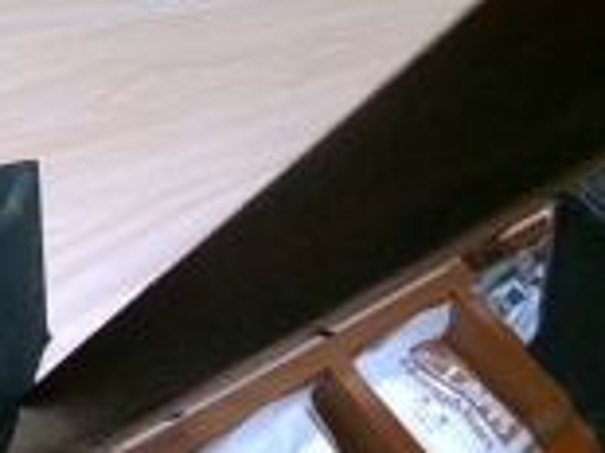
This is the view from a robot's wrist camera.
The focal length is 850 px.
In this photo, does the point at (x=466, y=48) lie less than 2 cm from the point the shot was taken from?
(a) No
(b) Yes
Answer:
a
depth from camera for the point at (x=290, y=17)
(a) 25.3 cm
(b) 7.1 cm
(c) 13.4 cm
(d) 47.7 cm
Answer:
d
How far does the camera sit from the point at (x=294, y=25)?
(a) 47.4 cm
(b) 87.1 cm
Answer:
a
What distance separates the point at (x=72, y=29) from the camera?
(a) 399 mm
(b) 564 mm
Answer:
a
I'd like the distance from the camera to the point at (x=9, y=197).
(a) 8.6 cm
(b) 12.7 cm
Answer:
a
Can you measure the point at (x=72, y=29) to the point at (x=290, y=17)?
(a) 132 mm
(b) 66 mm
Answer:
a
